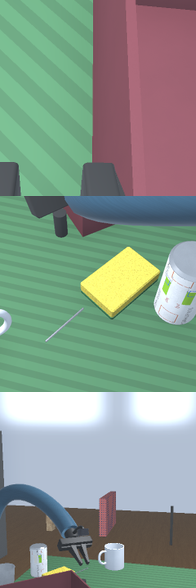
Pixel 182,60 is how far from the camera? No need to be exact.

roughly 256mm

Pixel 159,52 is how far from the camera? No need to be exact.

roughly 256mm

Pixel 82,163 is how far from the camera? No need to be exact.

roughly 207mm

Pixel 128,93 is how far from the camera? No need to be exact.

roughly 141mm

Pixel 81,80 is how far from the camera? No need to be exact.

roughly 235mm

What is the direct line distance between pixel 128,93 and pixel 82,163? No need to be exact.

roughly 83mm

